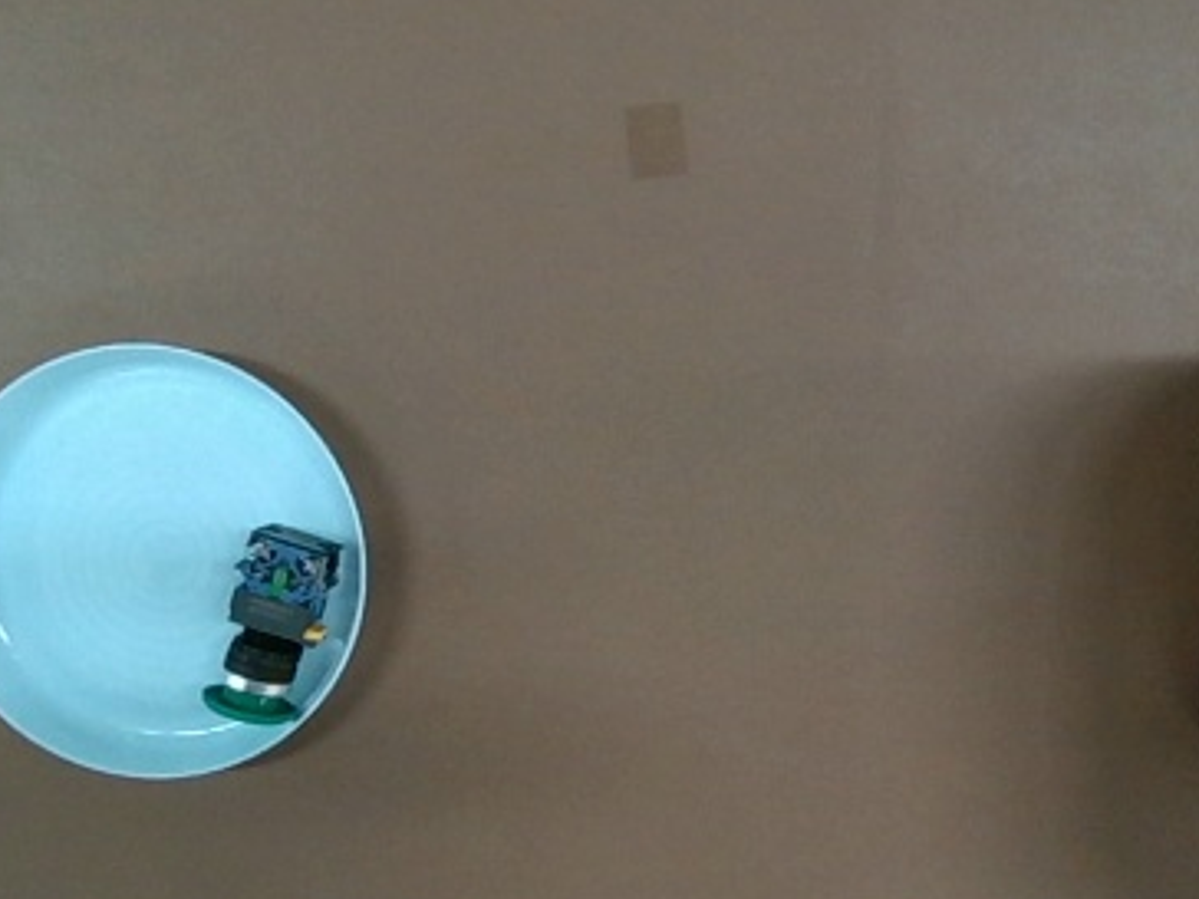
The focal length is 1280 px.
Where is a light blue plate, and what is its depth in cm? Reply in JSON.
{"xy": [51, 568], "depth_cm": 54.7}
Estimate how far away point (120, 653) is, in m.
0.551
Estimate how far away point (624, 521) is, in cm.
54.6
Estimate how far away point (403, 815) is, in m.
0.561
